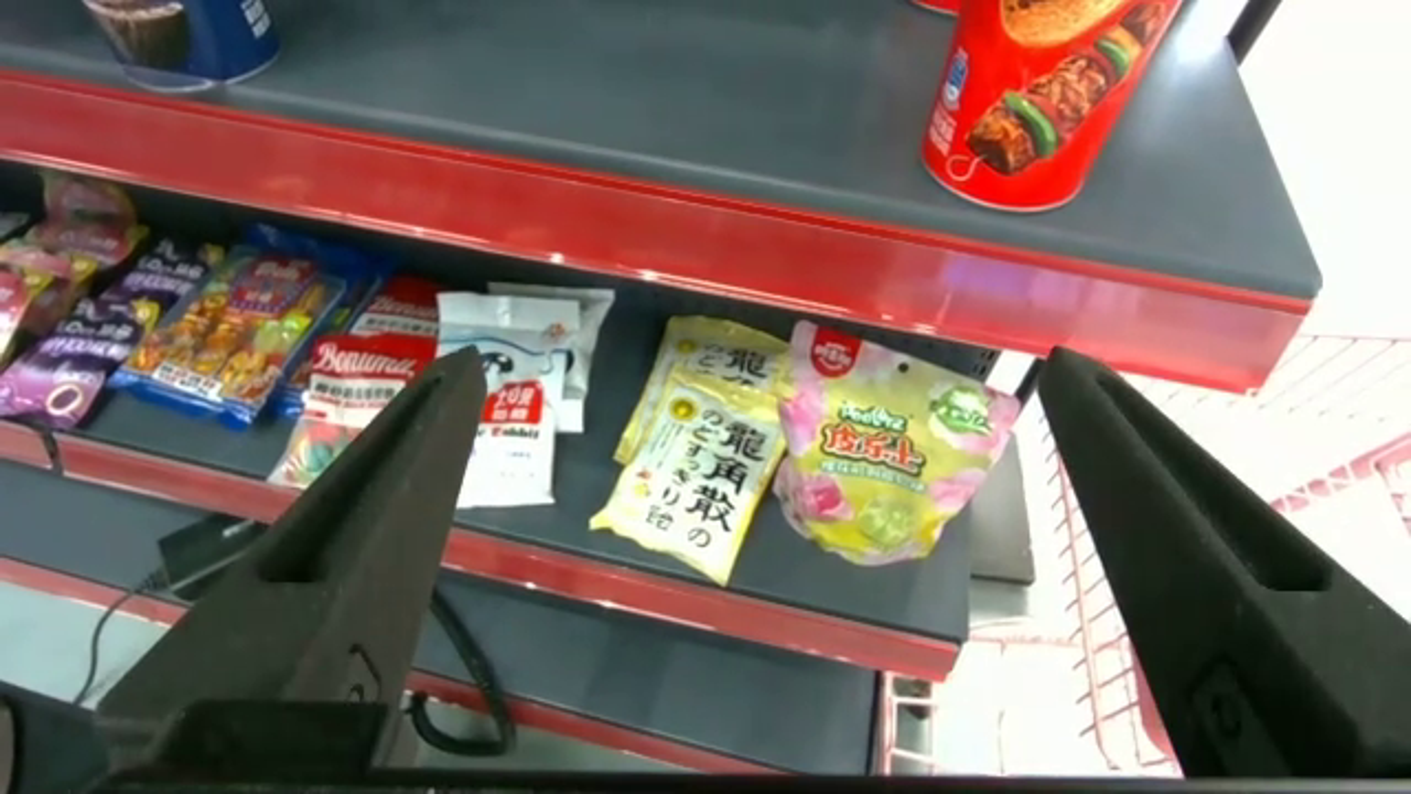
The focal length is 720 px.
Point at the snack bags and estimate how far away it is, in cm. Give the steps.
Pixel: (704, 451)
Edge pixels: (642, 443), (761, 496)
Size in pixels = √((761 − 642)² + (496 − 443)²) = 130 px
Real size ≈ 11.9 cm
Depth = focal length × real size ÷ size in pixels = 720 × 11.9 ÷ 130 = 65.9 cm
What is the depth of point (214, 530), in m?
1.034
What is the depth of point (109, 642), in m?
1.074
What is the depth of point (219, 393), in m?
0.688
